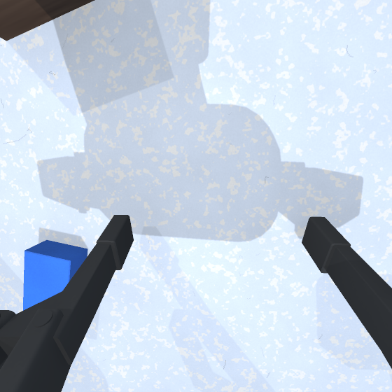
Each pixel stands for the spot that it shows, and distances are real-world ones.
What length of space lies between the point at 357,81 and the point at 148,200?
120 mm

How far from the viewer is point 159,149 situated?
11.3cm

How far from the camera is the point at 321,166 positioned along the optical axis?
10.7 cm

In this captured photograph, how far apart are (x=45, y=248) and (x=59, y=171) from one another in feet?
0.15

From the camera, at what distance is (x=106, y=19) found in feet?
0.34

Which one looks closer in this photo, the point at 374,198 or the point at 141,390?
the point at 374,198

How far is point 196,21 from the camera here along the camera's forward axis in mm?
100

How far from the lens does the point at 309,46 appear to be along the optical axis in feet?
0.32

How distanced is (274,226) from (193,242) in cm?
4.6

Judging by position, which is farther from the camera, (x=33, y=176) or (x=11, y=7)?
(x=33, y=176)

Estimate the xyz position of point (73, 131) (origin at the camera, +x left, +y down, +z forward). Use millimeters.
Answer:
(68, -36, 115)

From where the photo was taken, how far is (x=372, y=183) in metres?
0.11

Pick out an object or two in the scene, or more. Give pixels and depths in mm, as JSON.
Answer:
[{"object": "block", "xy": [49, 269], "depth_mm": 114}]

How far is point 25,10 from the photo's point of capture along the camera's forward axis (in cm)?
9.7

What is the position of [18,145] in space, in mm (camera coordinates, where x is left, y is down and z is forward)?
(102, -29, 120)

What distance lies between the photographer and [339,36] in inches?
3.79

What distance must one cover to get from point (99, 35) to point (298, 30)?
3.82 inches
